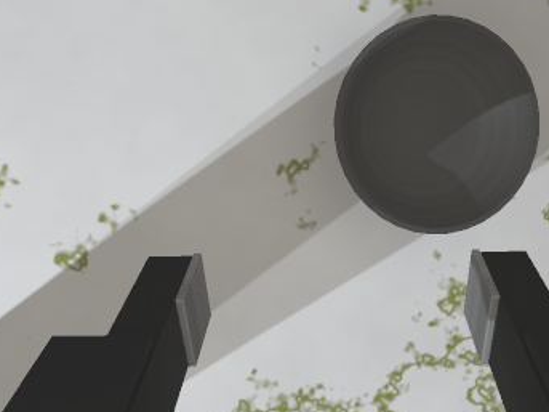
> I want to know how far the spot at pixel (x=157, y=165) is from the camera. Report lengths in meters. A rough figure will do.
0.28 m
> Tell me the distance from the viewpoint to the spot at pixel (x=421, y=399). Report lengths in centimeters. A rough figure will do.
30 cm
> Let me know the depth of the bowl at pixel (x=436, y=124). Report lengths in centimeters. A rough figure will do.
28 cm
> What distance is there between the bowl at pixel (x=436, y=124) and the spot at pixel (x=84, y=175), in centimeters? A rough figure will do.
18 cm
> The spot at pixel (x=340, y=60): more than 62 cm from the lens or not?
Nope
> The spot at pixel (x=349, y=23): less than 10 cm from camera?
Nope
